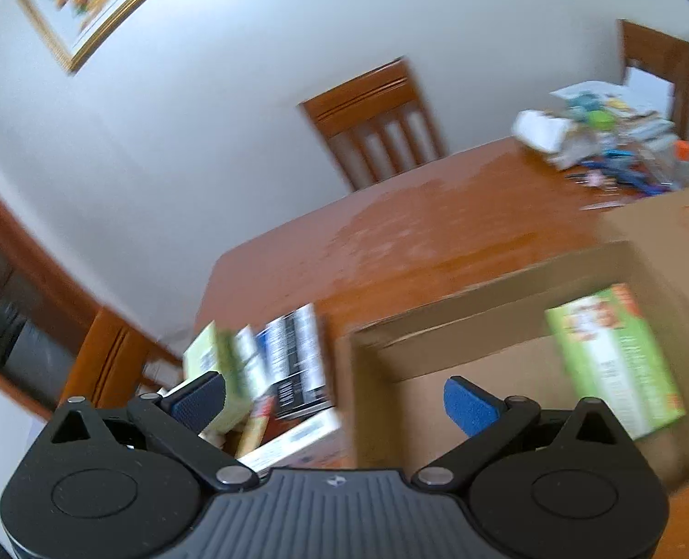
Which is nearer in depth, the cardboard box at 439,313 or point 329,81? The cardboard box at 439,313 is closer.
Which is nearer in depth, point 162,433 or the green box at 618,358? Point 162,433 is closer.
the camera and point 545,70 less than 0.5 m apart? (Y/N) N.
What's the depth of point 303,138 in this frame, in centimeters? Maybe 116.4 cm.
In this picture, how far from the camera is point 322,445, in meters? 0.305 m.
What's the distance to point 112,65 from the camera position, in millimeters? It's roughly 868 mm from the lens.
